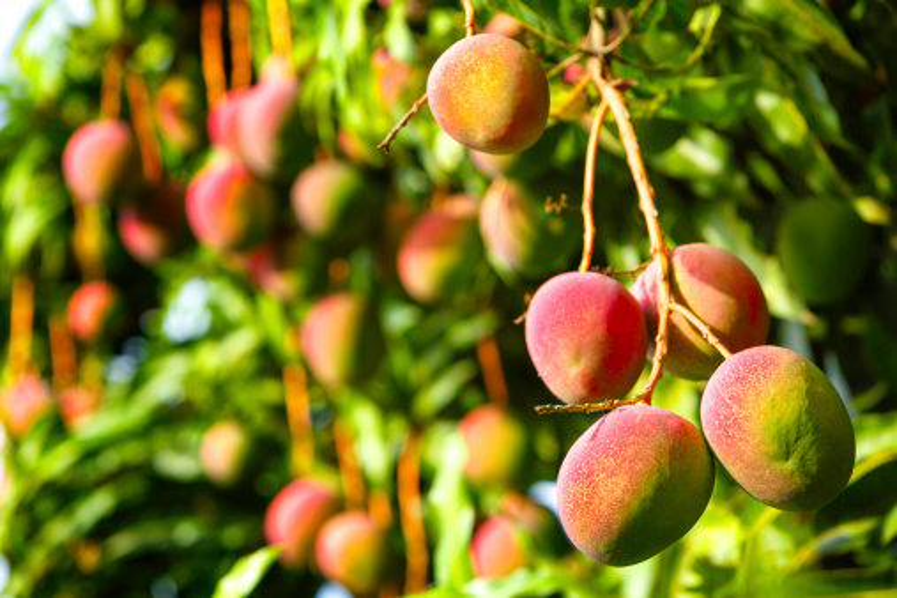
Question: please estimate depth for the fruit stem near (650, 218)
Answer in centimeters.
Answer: about 88.6 centimeters

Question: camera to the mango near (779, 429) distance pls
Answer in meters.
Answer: about 0.822 meters

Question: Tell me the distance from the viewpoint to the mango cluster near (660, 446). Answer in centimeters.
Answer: about 83.4 centimeters

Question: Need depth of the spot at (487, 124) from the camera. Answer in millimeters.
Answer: about 906 millimeters

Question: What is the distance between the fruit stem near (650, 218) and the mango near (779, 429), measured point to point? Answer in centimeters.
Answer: about 15.0 centimeters

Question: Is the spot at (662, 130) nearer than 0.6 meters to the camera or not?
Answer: no

